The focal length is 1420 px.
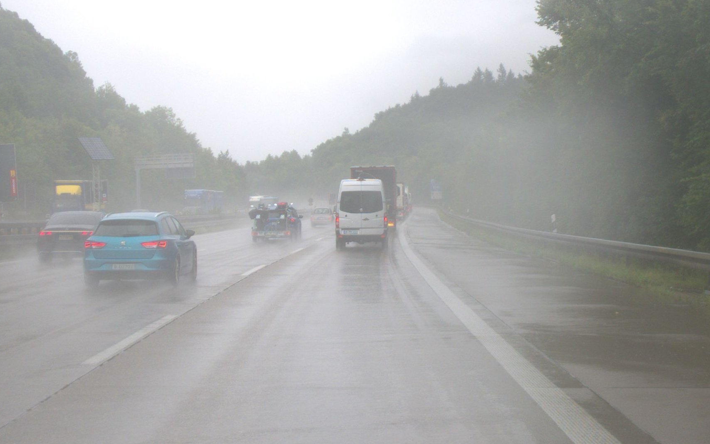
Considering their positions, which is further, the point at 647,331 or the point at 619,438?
the point at 647,331

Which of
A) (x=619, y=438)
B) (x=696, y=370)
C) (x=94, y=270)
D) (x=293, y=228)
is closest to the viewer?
(x=619, y=438)

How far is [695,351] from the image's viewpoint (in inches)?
903

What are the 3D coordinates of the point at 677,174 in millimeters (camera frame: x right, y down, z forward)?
(5242, -764, 23099)

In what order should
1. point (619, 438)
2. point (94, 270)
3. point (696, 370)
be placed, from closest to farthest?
1. point (619, 438)
2. point (696, 370)
3. point (94, 270)

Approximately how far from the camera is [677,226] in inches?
909

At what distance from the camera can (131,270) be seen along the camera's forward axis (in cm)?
2463

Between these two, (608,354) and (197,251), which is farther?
(197,251)

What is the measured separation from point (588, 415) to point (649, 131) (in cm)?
1348

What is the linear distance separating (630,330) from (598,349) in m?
0.60

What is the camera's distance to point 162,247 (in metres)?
24.9

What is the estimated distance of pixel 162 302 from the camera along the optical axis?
24777mm

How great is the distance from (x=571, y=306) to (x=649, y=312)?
4.10ft

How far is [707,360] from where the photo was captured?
2291cm

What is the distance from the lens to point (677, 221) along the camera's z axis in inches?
910

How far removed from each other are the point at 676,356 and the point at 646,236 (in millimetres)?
1986

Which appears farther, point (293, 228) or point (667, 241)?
point (293, 228)

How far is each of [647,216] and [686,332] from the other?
1.95 meters

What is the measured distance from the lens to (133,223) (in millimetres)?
24736

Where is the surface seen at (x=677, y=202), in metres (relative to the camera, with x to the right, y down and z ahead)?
(5.25, -0.31, 23.16)

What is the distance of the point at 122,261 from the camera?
80.6 ft

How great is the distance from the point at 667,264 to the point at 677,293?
0.58m

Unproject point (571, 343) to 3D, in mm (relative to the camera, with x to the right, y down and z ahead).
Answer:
(3560, 1984, 23352)
